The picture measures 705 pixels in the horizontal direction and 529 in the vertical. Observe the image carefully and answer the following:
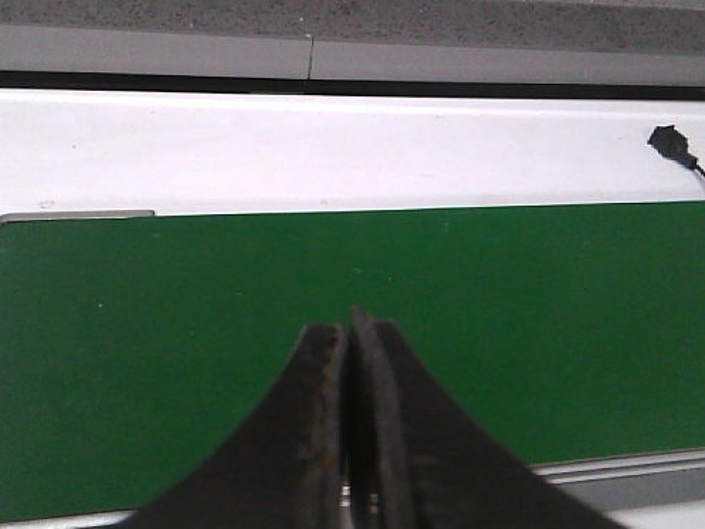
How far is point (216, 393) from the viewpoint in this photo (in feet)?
1.02

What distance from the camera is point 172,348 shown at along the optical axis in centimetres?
32.2

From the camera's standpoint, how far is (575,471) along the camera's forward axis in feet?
1.04

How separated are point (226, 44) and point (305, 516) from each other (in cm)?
49.1

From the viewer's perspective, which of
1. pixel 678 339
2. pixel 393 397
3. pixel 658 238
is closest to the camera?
pixel 393 397

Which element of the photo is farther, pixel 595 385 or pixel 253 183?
pixel 253 183

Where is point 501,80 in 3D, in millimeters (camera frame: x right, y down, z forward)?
(124, -153, 570)

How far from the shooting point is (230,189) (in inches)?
18.81

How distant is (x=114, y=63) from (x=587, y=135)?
379mm

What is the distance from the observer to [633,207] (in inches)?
16.46

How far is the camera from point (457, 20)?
0.51 m

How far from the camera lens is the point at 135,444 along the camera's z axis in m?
0.29

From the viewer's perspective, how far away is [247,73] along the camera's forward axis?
1.764 ft

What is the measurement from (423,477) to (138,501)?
23.6 centimetres

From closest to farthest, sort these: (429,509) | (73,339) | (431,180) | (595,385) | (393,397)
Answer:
(429,509) → (393,397) → (73,339) → (595,385) → (431,180)

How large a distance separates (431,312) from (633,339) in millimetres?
103

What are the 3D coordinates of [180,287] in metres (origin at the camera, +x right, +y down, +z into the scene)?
(-0.084, 0.011, 0.343)

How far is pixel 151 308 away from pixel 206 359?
3.9 centimetres

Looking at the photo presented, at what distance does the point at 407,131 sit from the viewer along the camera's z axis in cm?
54.2

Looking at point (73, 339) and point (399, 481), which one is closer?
point (399, 481)

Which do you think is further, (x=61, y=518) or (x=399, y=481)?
(x=61, y=518)

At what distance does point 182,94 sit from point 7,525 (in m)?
0.35

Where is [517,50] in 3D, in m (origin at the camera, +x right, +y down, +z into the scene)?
(0.129, -0.168, 0.538)
